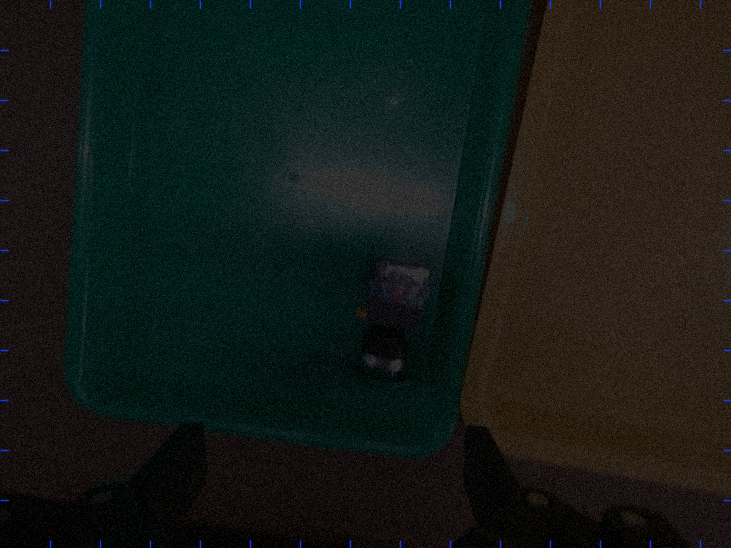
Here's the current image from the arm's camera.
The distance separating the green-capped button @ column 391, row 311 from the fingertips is 11.3 cm.
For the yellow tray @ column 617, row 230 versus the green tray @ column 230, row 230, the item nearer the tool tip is the green tray.
